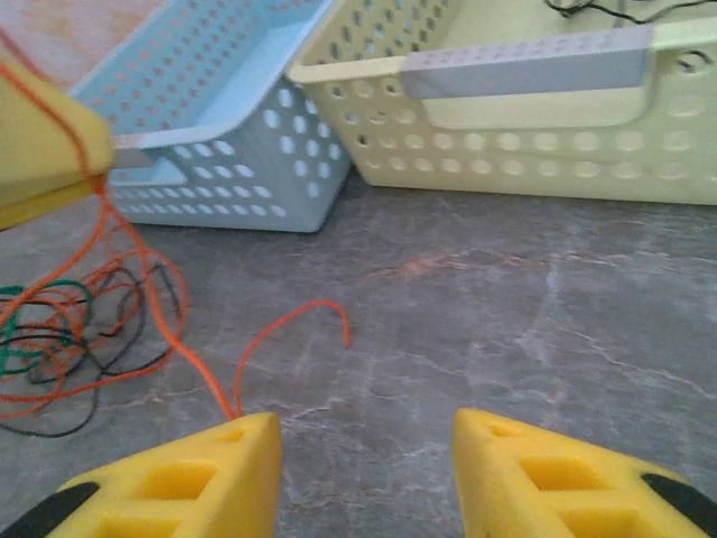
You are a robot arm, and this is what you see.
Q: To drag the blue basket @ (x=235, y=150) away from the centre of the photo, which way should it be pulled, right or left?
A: left
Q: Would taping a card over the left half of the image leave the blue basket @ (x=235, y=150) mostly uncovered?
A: no
